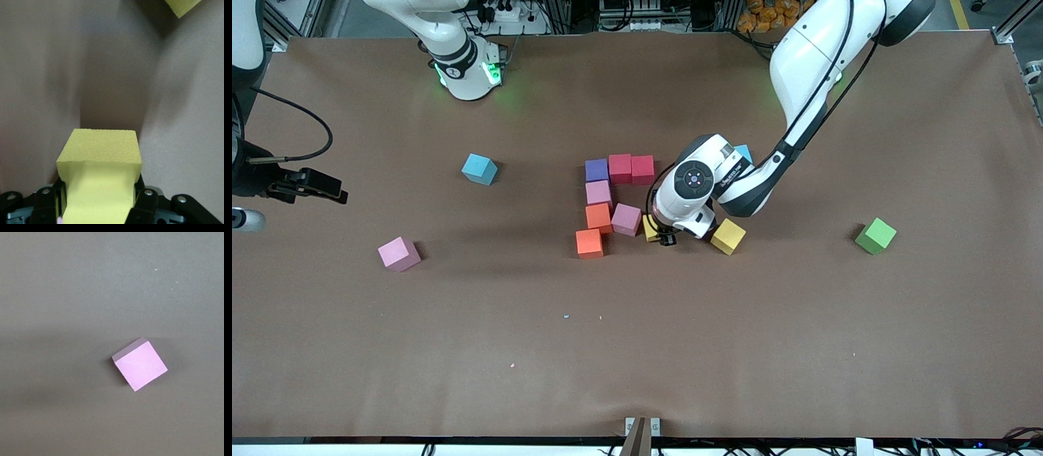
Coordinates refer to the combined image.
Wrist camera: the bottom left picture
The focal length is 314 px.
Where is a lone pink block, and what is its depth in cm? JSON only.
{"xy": [140, 364], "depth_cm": 49.5}
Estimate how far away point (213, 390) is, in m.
0.561
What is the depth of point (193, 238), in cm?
51.0
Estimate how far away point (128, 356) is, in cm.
49.4
